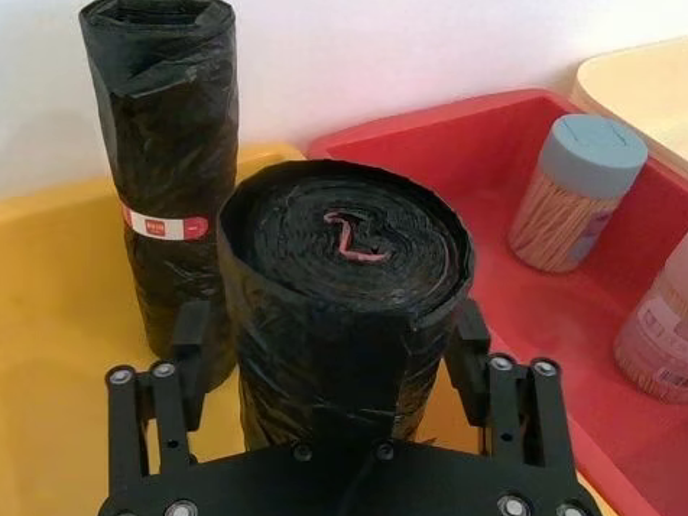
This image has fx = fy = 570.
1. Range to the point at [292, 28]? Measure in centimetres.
Maybe 27.7 centimetres.
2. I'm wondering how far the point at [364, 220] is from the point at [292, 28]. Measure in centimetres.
Roughly 18.7 centimetres.
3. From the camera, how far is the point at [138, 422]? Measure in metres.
The depth is 0.137 metres.
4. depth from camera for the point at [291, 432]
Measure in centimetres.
Roughly 13.1 centimetres from the viewpoint.
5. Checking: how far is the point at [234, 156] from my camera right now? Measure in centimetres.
The depth is 22.0 centimetres.
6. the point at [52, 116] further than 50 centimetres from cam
no
